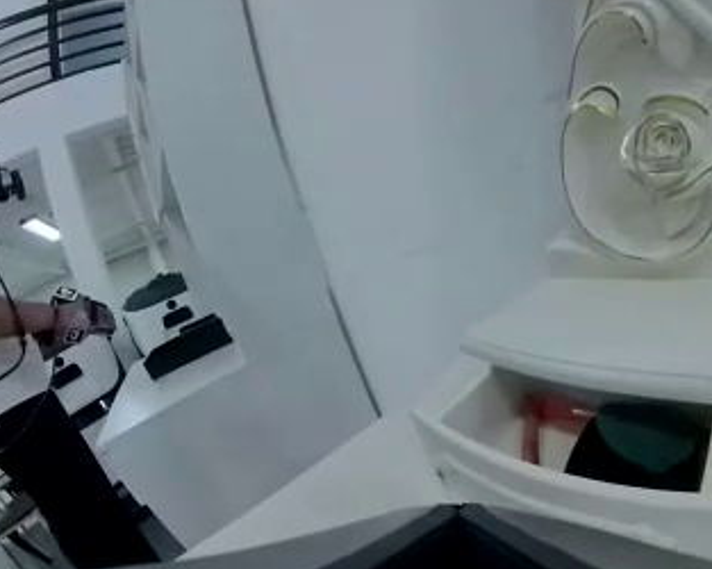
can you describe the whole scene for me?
it's a tilted view of a mostly white room, with a piece of ornate white furniture on the right and some red and dark green or black things inside it. a plain pale wall fills the middle. on the left there's a person's arm, some black and white equipment, and a dark railing up high.

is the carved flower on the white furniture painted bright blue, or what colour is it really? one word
white

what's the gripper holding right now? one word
nothing

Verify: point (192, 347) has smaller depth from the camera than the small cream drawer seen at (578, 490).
No

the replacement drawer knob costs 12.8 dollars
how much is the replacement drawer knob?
the replacement drawer knob costs 12.8 dollars.

